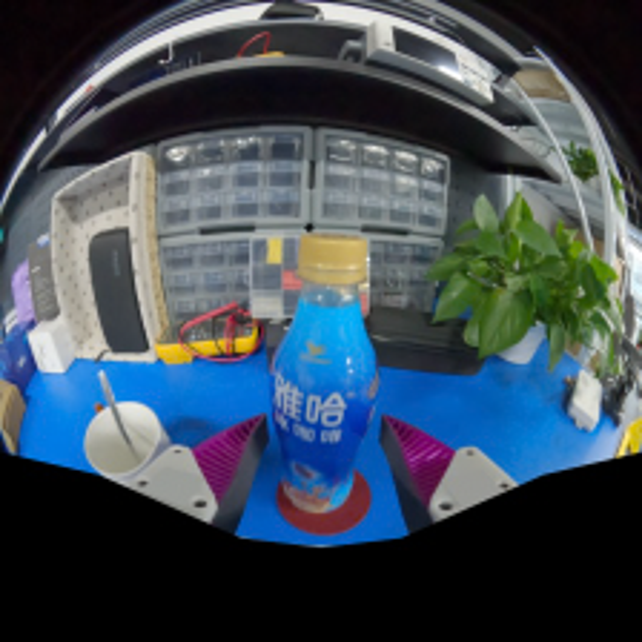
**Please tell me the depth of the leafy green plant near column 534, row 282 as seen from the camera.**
I'd estimate 22.7 centimeters.

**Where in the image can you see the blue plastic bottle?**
column 325, row 402

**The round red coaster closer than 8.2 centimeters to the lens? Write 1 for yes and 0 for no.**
0

